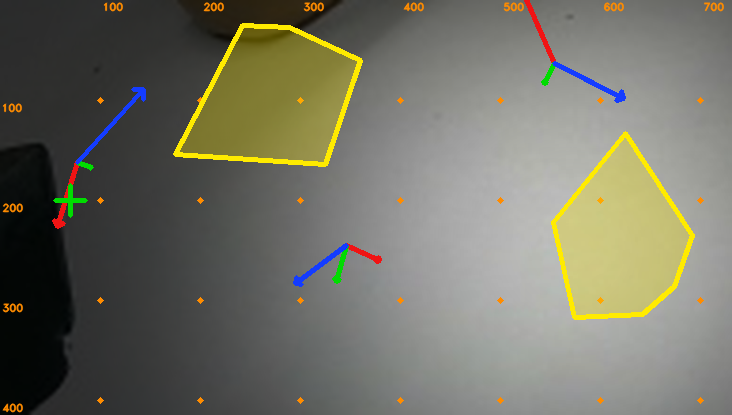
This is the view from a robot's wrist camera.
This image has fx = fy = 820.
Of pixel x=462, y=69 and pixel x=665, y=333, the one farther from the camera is pixel x=462, y=69.
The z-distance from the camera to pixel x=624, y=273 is 183 millimeters.
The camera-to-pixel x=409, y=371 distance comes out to 178 millimeters.
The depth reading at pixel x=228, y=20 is 290 millimeters.
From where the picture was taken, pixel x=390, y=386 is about 176 millimeters away.
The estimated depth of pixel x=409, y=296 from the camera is 193 millimeters.
